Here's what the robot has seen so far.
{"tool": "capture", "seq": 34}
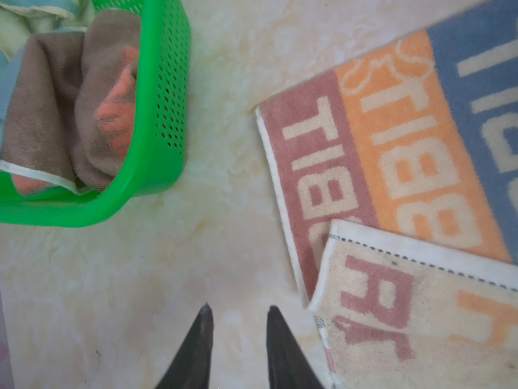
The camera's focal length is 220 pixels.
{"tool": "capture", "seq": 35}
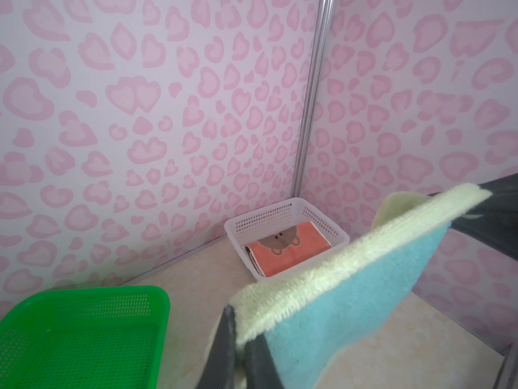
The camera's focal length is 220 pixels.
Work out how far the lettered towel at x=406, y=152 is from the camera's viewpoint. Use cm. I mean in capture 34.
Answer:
17.8 centimeters
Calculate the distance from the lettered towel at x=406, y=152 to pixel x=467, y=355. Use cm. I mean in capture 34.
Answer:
13.2 centimeters
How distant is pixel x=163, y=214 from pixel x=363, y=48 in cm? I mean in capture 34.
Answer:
24.0 centimeters
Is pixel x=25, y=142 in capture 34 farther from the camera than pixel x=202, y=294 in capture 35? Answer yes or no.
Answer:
no
